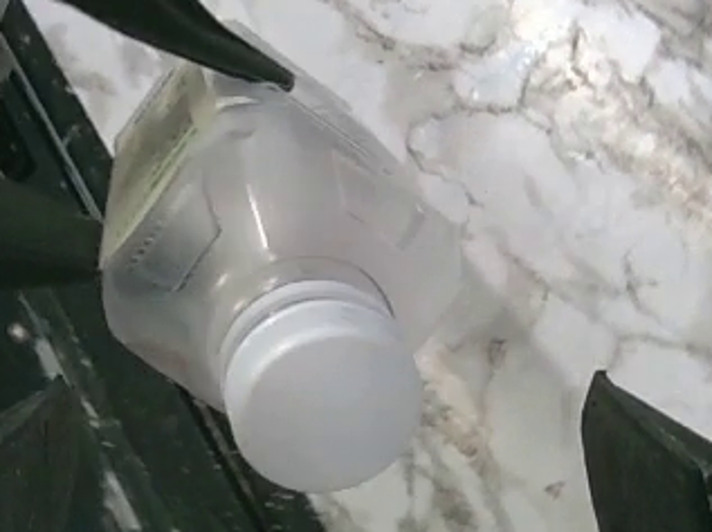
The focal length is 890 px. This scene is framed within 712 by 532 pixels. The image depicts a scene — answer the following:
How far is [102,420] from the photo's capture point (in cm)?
51.1

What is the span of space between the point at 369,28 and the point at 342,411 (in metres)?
0.337

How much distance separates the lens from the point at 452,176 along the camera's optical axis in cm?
44.2

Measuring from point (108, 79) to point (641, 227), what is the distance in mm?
333

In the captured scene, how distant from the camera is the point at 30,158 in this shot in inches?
22.21

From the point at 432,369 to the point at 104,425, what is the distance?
0.667 feet

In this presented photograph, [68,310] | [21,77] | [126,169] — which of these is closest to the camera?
[126,169]

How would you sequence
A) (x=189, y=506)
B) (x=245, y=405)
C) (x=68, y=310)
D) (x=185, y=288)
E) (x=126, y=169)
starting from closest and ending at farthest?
(x=245, y=405) < (x=185, y=288) < (x=126, y=169) < (x=189, y=506) < (x=68, y=310)

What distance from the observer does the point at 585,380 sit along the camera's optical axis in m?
0.401

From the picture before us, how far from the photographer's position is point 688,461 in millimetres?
104

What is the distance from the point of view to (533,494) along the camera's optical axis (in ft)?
1.321

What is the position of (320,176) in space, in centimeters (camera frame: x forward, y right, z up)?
(20.9, -0.8, 2.1)

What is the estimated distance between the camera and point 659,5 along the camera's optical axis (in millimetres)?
412

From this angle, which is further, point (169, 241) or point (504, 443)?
point (504, 443)

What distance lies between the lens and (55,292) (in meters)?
0.539

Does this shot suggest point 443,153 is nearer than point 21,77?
Yes

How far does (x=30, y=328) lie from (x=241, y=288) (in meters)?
0.385

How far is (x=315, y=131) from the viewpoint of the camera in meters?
0.220

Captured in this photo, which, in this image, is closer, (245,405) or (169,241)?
(245,405)

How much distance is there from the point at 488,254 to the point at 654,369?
0.310 feet

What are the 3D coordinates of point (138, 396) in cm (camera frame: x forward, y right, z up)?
(50.5, -12.5, -7.5)

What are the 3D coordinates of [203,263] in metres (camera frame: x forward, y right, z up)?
(0.207, -0.036, 0.000)

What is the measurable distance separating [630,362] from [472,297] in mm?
80
